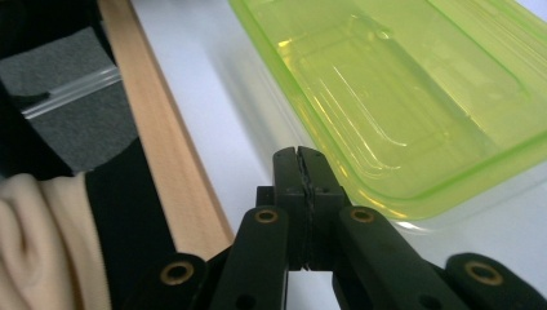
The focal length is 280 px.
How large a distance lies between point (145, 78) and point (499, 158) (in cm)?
22.2

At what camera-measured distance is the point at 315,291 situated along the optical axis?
0.124 metres

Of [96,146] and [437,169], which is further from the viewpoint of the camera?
[96,146]

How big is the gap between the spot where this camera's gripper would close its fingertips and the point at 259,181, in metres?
0.044

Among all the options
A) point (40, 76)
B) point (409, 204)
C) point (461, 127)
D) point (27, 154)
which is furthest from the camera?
point (40, 76)

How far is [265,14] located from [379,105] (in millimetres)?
113

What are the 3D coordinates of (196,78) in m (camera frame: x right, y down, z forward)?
(-0.050, -0.050, 0.185)

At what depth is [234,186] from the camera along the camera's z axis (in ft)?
0.499

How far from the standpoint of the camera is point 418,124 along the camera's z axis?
0.564 ft

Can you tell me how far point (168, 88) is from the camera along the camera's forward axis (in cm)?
18.6

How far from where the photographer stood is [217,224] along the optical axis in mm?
143

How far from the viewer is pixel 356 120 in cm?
17.7

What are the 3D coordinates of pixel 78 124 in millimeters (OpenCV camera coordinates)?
(-681, -105, 973)

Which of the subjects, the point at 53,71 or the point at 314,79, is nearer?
the point at 314,79

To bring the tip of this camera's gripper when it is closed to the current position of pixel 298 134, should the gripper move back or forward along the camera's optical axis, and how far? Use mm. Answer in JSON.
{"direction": "forward", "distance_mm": 54}

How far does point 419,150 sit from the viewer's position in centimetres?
16.4

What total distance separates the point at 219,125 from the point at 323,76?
0.080 meters

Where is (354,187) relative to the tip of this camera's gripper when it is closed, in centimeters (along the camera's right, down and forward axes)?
(3.6, 1.2, 4.3)

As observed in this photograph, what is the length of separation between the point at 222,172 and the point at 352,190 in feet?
0.237

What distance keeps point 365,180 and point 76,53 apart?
1341mm

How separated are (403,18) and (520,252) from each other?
16.7cm

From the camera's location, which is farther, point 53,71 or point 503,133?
point 53,71

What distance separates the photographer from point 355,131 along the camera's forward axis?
0.569ft

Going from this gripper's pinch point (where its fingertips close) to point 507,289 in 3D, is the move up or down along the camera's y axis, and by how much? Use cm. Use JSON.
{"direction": "down", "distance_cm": 1.8}

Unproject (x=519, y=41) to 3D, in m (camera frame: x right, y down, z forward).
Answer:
(0.164, -0.075, 0.186)

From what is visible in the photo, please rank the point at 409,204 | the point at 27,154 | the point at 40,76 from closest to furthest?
the point at 409,204
the point at 27,154
the point at 40,76

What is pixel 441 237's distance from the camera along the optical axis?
126mm
